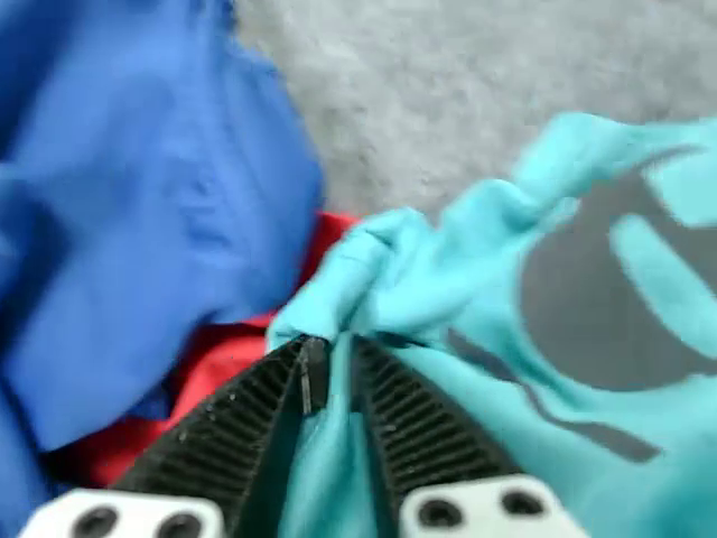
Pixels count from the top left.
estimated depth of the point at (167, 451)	0.09 metres
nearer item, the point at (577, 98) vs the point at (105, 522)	The point at (105, 522)
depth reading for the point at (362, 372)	0.11 metres
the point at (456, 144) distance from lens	0.15 metres
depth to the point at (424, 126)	0.15 metres
